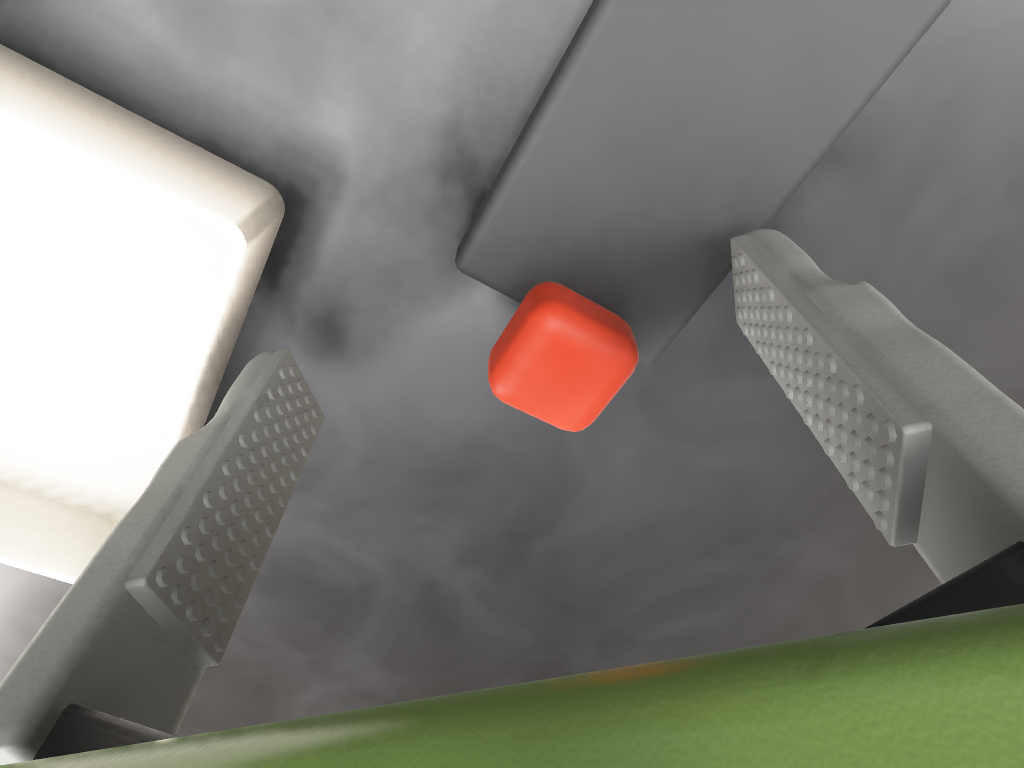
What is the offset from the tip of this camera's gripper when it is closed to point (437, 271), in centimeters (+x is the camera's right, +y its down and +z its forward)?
(-1.9, -1.8, 1.3)

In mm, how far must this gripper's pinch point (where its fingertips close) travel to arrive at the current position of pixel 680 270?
44

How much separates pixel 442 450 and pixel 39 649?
4.65 inches

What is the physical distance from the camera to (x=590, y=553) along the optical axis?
0.716ft

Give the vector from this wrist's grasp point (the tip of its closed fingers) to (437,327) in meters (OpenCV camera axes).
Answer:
(-0.020, -0.004, 0.022)

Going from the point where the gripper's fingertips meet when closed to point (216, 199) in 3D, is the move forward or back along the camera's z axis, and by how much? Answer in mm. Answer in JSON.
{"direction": "back", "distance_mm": 22}

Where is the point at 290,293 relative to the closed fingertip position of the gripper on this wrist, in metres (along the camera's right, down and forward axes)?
(-0.058, -0.012, 0.015)

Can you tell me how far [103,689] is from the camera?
3.24 inches

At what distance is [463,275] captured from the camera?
159 mm

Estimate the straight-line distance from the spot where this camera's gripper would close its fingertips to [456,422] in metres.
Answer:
0.05

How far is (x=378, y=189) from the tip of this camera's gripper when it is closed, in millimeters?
47

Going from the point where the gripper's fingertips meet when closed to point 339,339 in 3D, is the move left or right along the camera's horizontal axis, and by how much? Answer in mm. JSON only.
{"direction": "left", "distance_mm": 47}

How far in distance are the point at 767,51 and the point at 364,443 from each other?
0.477 ft

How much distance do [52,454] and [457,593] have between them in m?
0.14

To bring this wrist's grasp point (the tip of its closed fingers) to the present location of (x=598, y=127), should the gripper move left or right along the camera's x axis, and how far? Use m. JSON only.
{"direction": "right", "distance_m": 0.019}

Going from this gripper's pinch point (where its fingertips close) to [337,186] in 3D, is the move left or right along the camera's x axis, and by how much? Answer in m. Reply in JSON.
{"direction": "left", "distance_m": 0.041}

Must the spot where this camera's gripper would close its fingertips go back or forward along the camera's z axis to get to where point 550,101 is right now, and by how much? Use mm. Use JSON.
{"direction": "back", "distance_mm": 19}

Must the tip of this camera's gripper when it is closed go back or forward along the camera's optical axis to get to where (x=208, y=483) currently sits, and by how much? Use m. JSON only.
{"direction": "back", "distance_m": 0.038}

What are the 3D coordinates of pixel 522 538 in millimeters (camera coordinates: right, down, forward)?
(4, 54, 213)

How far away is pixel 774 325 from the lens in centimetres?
11.6
